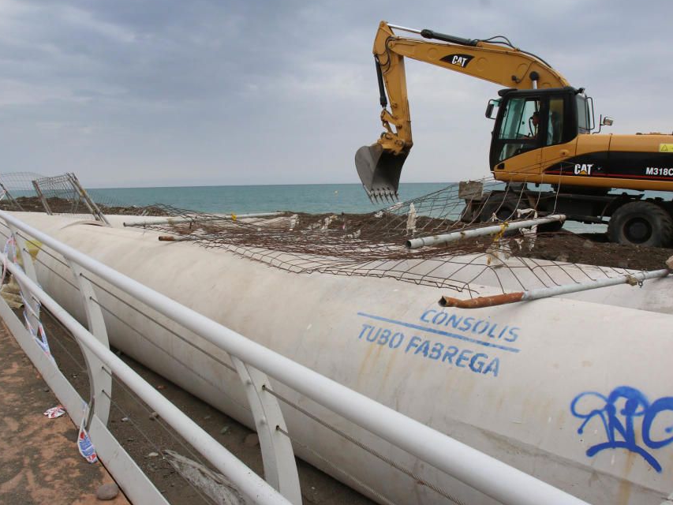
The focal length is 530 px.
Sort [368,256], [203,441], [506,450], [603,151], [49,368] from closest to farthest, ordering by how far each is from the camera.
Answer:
1. [203,441]
2. [506,450]
3. [49,368]
4. [368,256]
5. [603,151]

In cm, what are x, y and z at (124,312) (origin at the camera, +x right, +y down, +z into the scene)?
(-199, 57, 495)

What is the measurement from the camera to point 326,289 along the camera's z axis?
12.1 ft

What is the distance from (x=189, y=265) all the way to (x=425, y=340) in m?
2.58

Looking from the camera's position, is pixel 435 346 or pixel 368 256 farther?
pixel 368 256

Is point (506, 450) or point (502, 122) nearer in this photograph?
point (506, 450)

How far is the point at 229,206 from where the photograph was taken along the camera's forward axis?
175ft

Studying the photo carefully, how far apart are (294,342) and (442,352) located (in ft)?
3.37

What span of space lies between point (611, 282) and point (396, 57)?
10.6 metres

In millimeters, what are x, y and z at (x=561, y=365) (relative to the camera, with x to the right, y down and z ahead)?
(1050, 529, 2468)

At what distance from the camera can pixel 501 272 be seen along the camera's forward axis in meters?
5.13

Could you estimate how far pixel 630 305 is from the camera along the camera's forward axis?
4667 millimetres

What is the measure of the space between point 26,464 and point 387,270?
2.50m

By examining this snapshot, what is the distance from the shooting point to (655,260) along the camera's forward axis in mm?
8551

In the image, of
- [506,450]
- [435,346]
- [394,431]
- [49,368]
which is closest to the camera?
[394,431]

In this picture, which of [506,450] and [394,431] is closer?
[394,431]

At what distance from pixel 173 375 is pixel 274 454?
3.01 meters

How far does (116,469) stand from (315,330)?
4.51 ft

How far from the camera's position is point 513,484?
0.99 m

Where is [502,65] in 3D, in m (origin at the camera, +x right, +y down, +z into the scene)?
(3.58, -4.02, 11.37)

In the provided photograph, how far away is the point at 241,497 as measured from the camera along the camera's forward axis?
2238 mm

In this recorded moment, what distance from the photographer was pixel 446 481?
8.50 feet

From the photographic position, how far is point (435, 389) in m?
2.74
